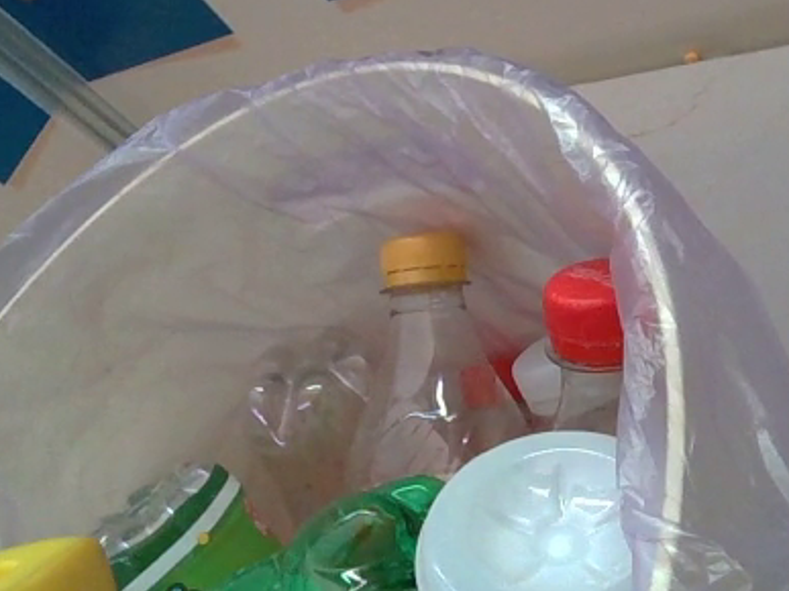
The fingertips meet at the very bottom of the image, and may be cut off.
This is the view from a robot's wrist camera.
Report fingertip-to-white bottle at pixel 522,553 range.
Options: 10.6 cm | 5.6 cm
5.6 cm
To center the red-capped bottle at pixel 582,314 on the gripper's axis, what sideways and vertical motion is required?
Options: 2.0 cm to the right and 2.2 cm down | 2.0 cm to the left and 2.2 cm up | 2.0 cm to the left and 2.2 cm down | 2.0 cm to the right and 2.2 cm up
2.0 cm to the right and 2.2 cm down
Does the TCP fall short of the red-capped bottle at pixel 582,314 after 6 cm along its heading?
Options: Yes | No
Yes
